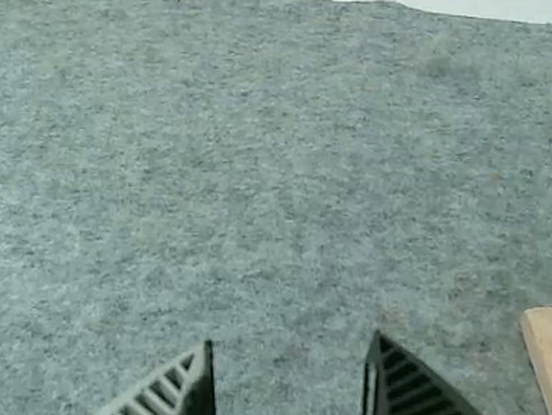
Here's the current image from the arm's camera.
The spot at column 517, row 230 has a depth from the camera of 27.6 centimetres.
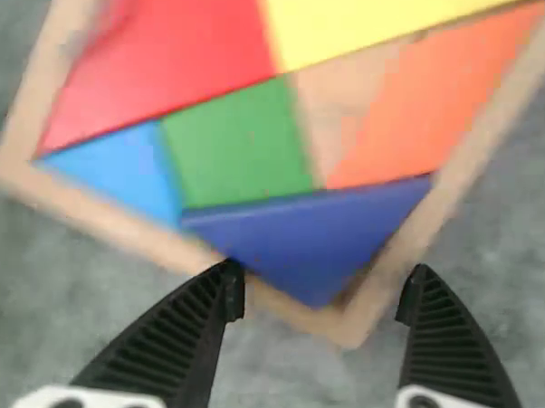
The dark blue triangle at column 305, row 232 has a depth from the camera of 11.2 centimetres.
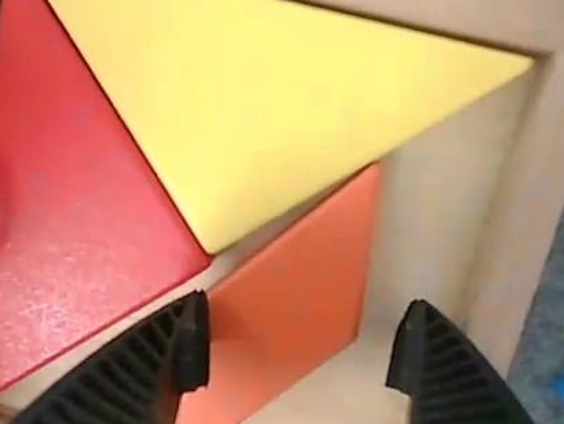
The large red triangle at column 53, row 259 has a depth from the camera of 12.0 centimetres.
